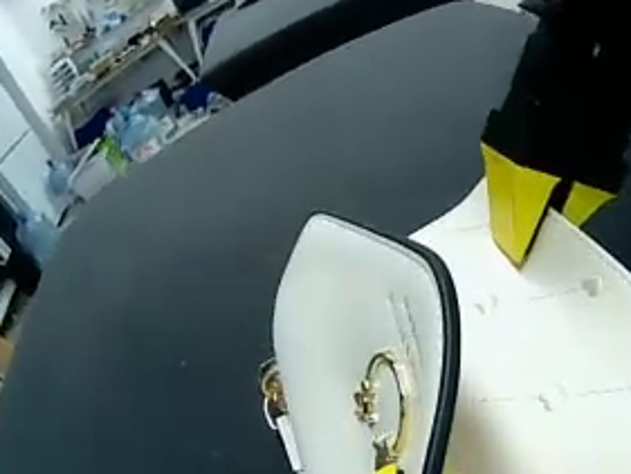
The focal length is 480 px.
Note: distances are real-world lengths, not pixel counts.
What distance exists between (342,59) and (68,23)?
4617mm

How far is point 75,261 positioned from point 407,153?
0.438 meters

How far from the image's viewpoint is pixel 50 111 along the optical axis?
401.0 centimetres

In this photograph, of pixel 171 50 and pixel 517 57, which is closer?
pixel 517 57

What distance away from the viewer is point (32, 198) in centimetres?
351.9

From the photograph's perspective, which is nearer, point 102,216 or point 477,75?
point 477,75

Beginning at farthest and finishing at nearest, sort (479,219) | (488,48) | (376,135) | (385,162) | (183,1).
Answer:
(183,1)
(488,48)
(376,135)
(385,162)
(479,219)

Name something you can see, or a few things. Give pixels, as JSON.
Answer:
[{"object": "bag", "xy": [620, 441]}, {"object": "gold clasp", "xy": [378, 405]}]

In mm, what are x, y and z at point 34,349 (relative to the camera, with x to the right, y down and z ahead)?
(-313, 107, 444)

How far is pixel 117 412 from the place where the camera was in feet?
0.953

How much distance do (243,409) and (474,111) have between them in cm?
26.7

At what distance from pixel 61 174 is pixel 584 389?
4.461 metres

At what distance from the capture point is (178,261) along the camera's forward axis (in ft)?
1.285

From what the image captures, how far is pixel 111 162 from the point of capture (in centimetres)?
370.6

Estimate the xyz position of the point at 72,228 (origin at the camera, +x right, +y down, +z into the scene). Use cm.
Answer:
(-37.9, -2.5, 67.1)

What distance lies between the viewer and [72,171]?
3835 millimetres

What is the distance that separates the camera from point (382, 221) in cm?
29.3

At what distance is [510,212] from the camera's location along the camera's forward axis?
0.151 m
